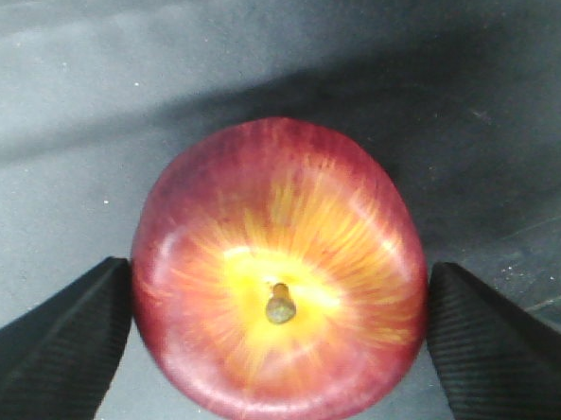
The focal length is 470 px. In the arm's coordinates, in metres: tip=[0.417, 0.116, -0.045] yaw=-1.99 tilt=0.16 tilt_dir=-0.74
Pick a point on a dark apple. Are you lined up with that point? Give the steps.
Dark apple: pixel (280, 273)
Spot straight below the gripper: (286, 294)
Gap right in the image ≈ -0.003 m
Gap up in the image ≈ 0.012 m
Image right, in the arm's axes = (cos(yaw), sin(yaw)) = (cos(-1.99), sin(-1.99)) = (-0.407, -0.913)
Image up, in the arm's axes = (-sin(yaw), cos(yaw)) = (0.913, -0.407)
Move = gap right × image right + gap up × image up = -0.003 × (-0.407, -0.913) + 0.012 × (0.913, -0.407) = (0.012, -0.002) m
Target = tip + move = (0.417, 0.116) + (0.012, -0.002) = (0.429, 0.114) m
Length of the move = √(0.012² + (-0.002)²) = 0.012 m
Lined up (within 0.02 m)? 0.012 < 0.02, so yes
